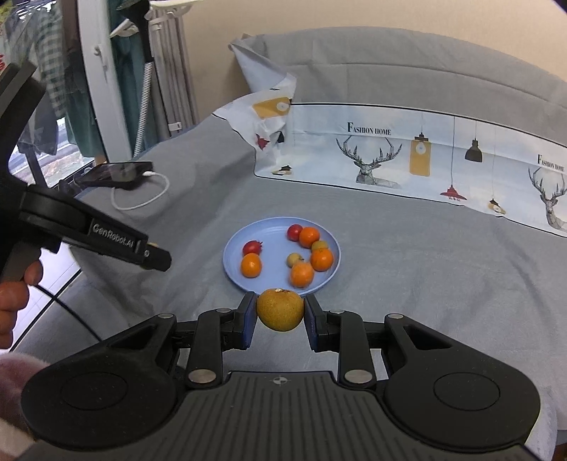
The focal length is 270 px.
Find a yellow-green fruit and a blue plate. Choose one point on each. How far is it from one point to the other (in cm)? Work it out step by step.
Yellow-green fruit: at (278, 306), depth: about 12.5 cm
Blue plate: at (270, 231), depth: about 51.0 cm
Offset in the image plane: about 4.9 cm
Depth offset = 51.0 - 12.5 = 38.5 cm
Distance = sqrt(offset in the image plane^2 + depth offset^2) = sqrt(4.9^2 + 38.5^2) = 38.8 cm
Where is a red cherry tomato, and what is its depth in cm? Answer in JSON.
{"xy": [252, 247], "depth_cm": 45.2}
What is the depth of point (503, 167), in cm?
53.6
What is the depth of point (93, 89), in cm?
79.4
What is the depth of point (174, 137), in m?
0.540
